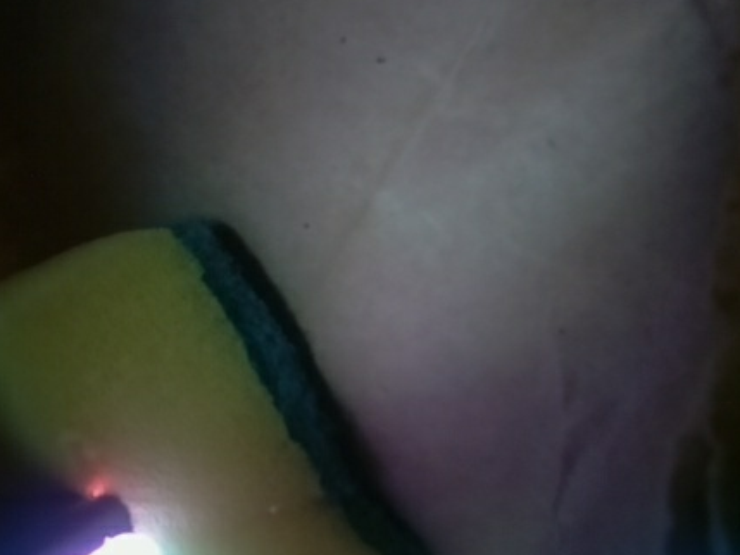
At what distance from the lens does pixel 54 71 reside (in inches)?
2.51

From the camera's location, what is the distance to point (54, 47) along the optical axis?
0.063 meters

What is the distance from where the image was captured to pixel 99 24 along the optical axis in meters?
0.062

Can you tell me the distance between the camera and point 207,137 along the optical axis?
65 millimetres

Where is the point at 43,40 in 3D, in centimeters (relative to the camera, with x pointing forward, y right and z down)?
(6.3, -3.7, -2.7)

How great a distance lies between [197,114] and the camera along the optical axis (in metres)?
0.064

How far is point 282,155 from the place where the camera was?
2.56 inches

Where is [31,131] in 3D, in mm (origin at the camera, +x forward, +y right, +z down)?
(66, -40, -17)

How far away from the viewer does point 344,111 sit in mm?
63

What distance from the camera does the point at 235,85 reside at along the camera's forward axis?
63mm

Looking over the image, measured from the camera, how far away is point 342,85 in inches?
2.45
